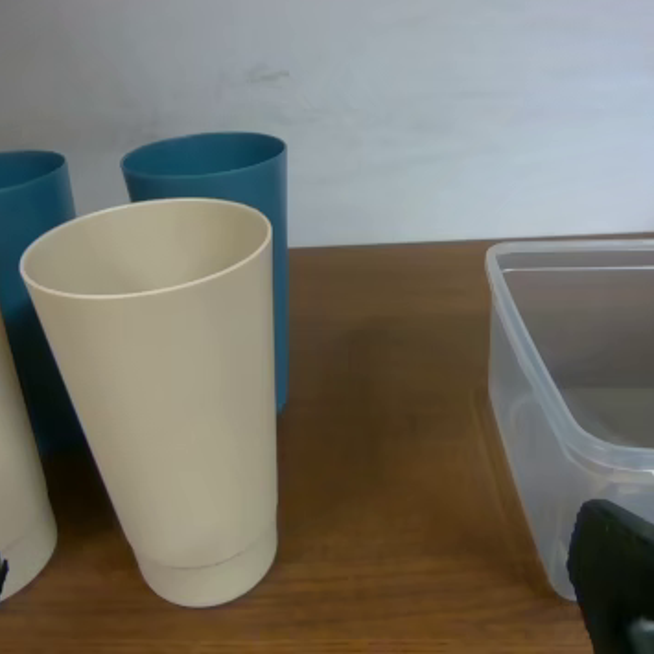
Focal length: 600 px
After spinning the image a half circle, would the blue cup at pixel (221, 175) lie left or right of centre?
[A] left [B] right

B

With the gripper at the image centre, which of its sides is more likely to bump the container at pixel (614, 310), left or right?
[A] right [B] left

A

